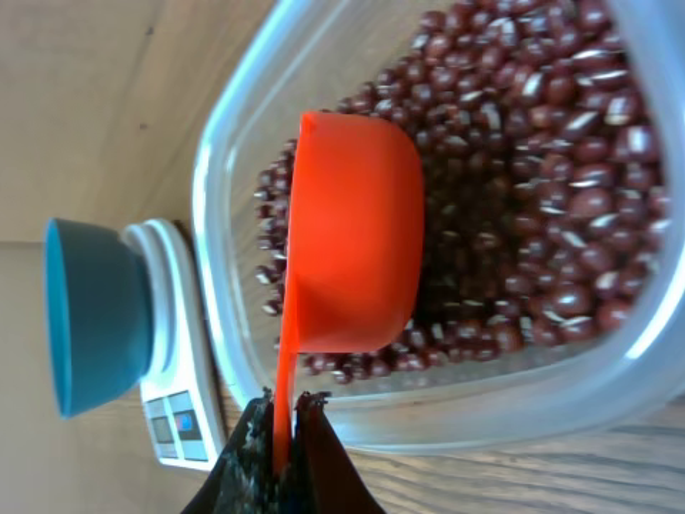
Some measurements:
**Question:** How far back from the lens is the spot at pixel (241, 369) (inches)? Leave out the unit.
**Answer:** 6.4

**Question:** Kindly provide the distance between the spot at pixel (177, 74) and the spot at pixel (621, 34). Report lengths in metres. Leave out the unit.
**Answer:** 0.390

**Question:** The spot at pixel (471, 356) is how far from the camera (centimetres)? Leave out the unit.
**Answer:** 12.7

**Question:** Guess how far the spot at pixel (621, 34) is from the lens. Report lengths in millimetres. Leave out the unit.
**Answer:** 96

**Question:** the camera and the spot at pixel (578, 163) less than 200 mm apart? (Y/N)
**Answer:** Y

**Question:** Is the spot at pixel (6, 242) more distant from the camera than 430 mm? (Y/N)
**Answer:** Y

